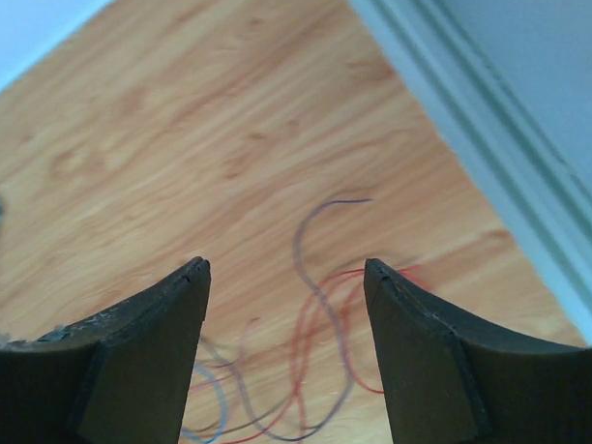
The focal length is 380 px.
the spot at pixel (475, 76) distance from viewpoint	32.7 cm
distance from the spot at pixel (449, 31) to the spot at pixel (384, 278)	31.0 cm
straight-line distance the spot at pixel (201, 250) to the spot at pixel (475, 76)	29.4 cm
